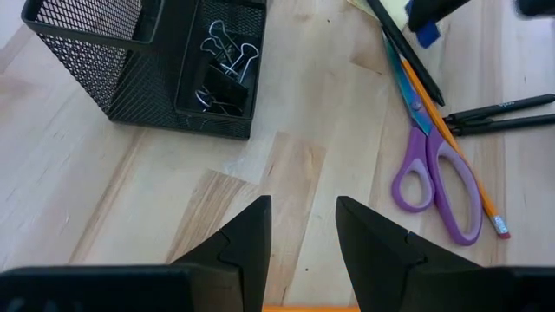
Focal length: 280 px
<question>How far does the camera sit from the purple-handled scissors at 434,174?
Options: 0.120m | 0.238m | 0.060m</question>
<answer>0.238m</answer>
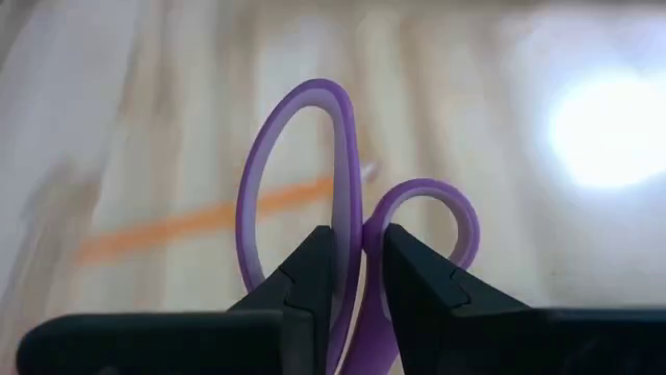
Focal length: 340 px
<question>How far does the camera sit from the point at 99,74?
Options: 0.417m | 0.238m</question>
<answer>0.238m</answer>
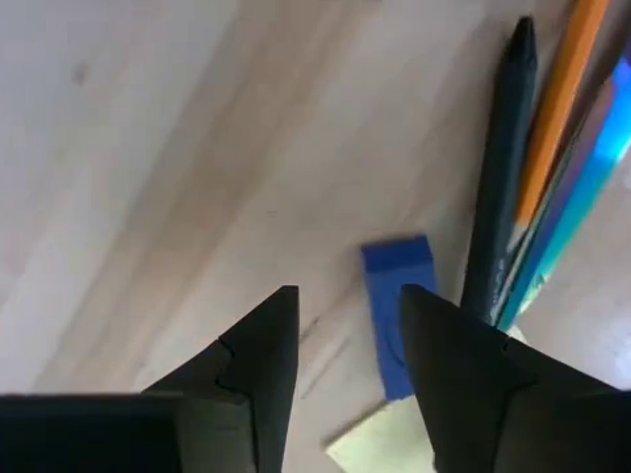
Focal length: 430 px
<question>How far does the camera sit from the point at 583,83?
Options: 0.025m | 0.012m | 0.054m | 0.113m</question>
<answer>0.113m</answer>
